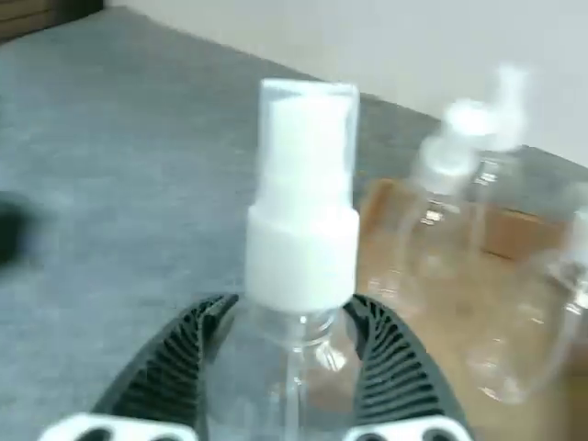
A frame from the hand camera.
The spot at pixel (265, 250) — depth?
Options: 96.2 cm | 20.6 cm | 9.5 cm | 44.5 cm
9.5 cm
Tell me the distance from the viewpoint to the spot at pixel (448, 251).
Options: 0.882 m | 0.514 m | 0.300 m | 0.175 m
0.300 m
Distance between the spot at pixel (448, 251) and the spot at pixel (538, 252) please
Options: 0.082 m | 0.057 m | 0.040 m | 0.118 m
0.057 m
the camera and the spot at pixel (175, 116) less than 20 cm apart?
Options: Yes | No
No
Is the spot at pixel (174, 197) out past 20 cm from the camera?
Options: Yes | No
Yes
